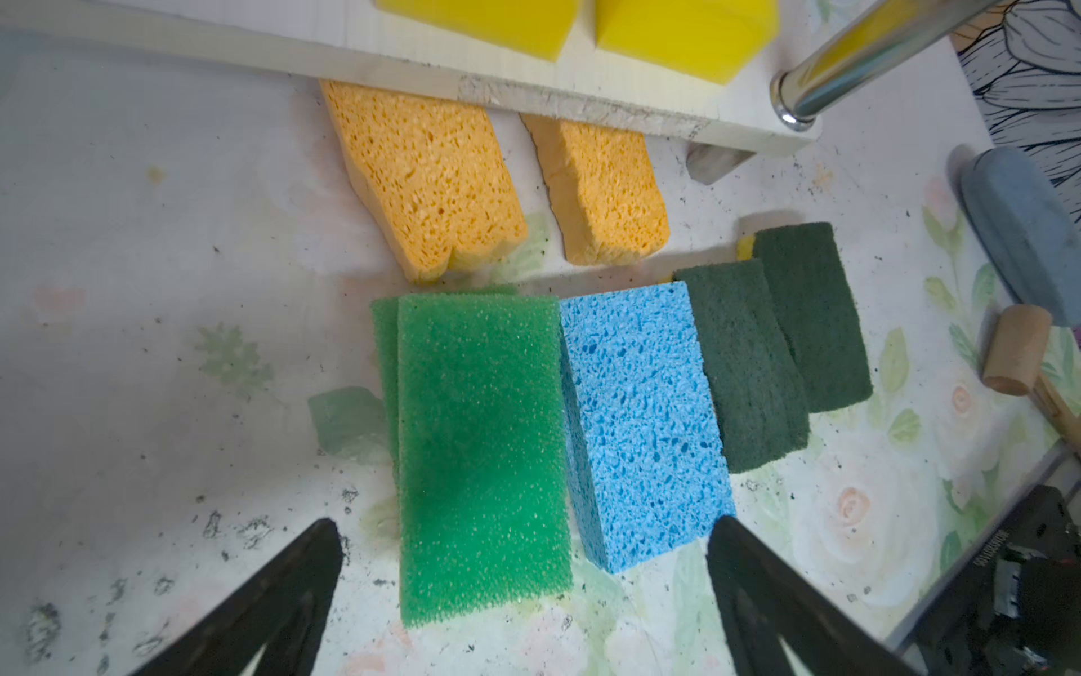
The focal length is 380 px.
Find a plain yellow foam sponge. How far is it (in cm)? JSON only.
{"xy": [704, 38], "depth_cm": 15.9}
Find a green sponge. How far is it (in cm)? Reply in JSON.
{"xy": [482, 466], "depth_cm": 15.1}
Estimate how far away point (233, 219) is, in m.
0.173
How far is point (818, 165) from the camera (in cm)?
29.5
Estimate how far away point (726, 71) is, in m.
0.174
